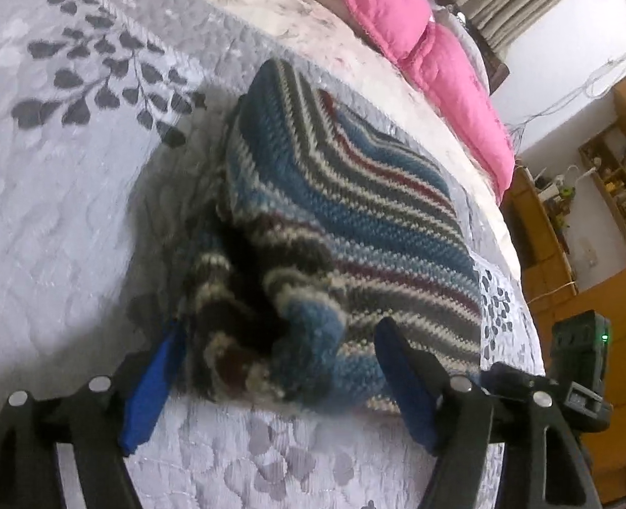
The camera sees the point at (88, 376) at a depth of 4.0 in.
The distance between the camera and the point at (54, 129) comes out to 4.6 in.
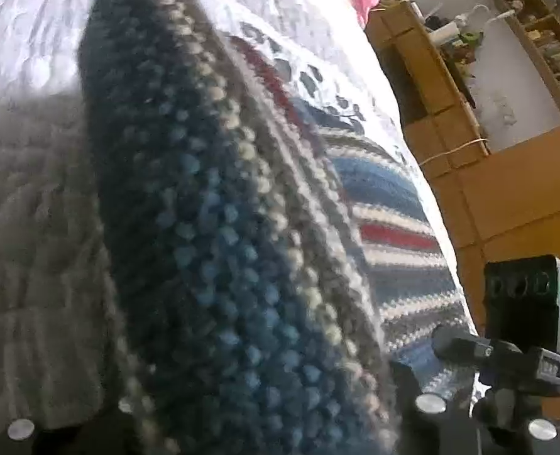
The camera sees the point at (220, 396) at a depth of 2.3 in.
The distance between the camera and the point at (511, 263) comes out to 11.2 in.
